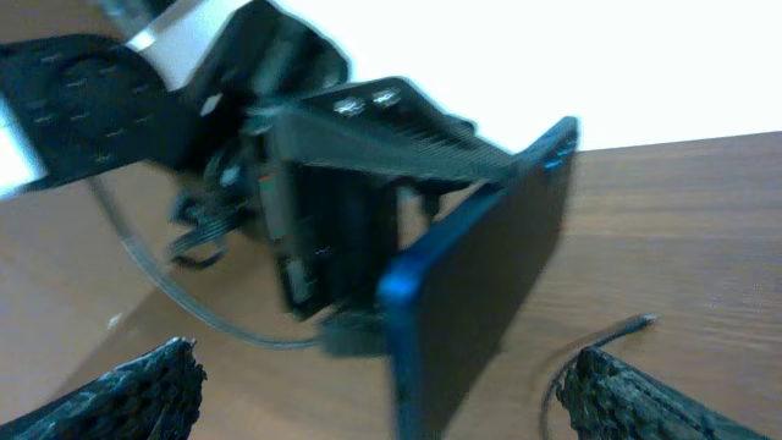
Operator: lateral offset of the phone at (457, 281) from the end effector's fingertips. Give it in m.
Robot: right: 0.020 meters
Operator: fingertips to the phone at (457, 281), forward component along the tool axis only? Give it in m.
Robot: 0.022 meters
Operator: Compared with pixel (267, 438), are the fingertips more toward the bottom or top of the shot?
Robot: top
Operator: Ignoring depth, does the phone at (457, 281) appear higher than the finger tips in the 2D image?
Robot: yes
